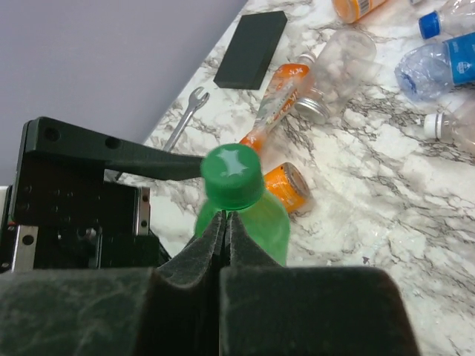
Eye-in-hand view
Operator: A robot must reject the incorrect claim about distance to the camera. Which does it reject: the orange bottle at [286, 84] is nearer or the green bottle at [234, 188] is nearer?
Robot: The orange bottle is nearer
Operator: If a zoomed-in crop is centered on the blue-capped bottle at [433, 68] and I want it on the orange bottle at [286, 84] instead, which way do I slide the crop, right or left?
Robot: Left
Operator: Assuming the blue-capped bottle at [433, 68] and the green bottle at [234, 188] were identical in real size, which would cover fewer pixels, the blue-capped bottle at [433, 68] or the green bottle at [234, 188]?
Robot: The blue-capped bottle
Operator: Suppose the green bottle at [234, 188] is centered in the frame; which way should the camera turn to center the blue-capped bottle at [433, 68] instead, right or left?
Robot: Right
